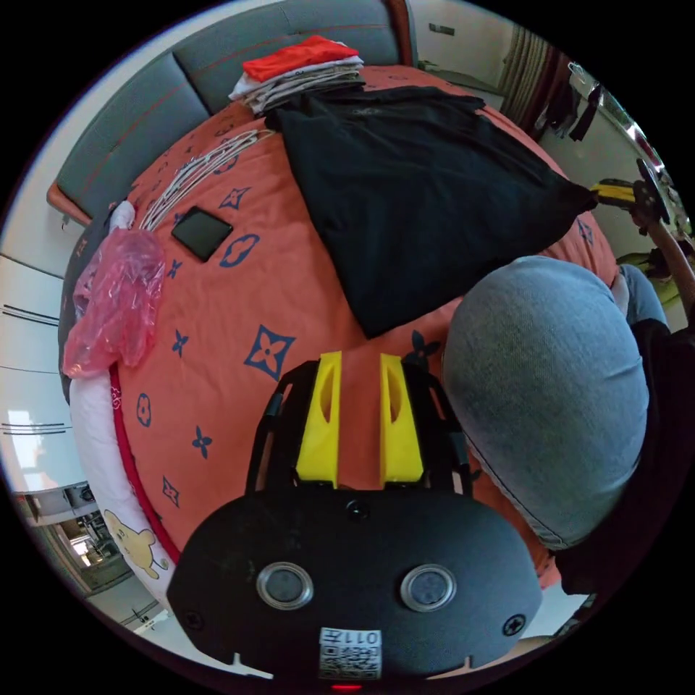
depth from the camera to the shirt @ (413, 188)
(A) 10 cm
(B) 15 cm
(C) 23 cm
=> (C) 23 cm
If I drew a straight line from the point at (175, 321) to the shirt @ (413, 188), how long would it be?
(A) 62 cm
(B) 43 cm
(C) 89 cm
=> (B) 43 cm
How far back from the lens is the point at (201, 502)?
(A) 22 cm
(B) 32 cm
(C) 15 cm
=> (A) 22 cm
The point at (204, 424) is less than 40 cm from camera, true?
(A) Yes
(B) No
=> (A) Yes
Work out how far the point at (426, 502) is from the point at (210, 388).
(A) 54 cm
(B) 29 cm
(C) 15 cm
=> (B) 29 cm
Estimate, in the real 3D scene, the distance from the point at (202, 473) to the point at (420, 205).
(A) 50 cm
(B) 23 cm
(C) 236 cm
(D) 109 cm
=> (A) 50 cm
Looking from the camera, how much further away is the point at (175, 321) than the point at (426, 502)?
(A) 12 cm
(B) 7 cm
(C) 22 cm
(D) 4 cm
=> (C) 22 cm
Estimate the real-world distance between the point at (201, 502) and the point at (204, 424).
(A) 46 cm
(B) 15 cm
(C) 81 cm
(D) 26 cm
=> (B) 15 cm
